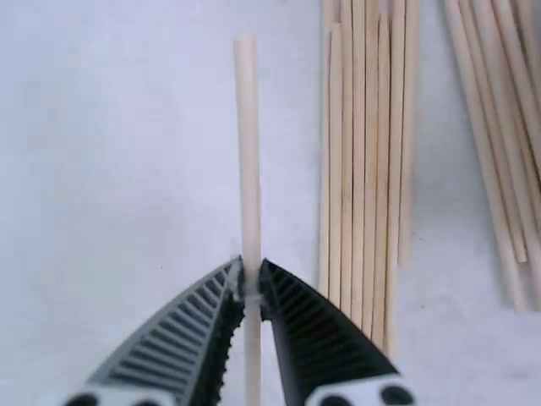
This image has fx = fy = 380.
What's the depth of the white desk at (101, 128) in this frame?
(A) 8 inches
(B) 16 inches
A
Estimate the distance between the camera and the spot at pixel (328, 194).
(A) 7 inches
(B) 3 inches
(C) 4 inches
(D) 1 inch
A
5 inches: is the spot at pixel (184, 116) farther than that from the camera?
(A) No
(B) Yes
B
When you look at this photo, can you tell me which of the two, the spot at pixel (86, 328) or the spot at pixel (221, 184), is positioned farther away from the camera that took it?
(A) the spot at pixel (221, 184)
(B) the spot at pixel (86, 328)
B
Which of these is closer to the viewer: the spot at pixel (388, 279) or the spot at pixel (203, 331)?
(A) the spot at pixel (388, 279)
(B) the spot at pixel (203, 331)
B
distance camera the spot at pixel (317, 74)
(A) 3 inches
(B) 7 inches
B
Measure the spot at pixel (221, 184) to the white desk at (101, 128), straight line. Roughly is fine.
3 inches
